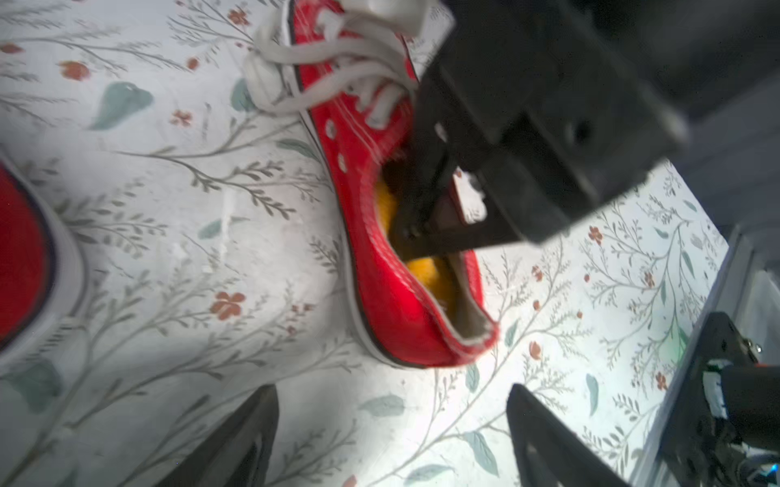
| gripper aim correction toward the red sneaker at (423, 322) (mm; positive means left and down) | (-13, -16) |
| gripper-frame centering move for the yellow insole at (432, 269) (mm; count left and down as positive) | (-20, -20) |
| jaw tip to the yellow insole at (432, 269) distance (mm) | 54 |
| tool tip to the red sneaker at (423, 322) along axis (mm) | 19 |
